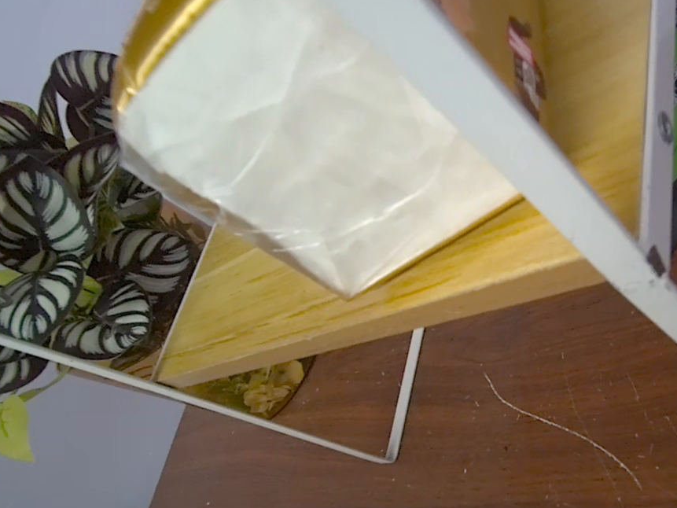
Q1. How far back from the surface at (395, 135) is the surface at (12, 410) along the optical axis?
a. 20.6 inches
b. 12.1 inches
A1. b

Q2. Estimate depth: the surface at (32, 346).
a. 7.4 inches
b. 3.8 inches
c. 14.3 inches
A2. c

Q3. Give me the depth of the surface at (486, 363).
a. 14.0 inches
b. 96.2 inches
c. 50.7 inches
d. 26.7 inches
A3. a

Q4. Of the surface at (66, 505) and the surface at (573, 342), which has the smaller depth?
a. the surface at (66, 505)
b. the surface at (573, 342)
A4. b

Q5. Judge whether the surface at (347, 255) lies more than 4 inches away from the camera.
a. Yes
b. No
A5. a

